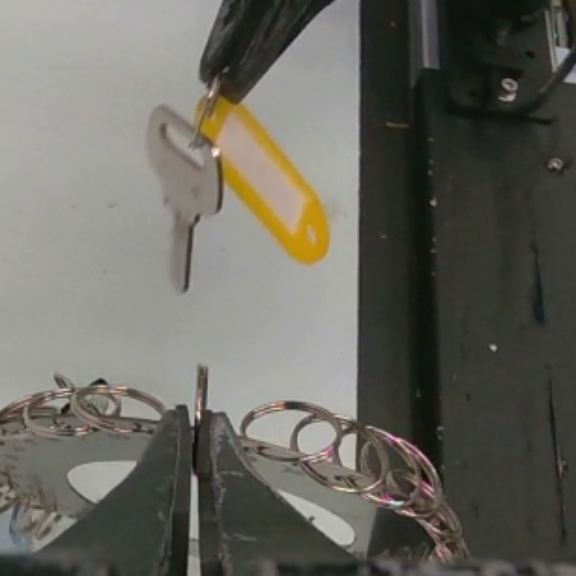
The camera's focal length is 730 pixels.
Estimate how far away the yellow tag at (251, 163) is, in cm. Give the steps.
Physical size ≈ 4.3 cm
Opposite edges: (211, 114), (325, 253)
Size in pixels = sqrt((325 - 211)^2 + (253 - 114)^2) = 180 px
Distance = focal length * physical size / size in pixels = 730 * 4.3 / 180 = 17.4 cm
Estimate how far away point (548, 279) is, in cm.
40.1
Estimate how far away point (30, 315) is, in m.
0.360
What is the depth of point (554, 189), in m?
0.425
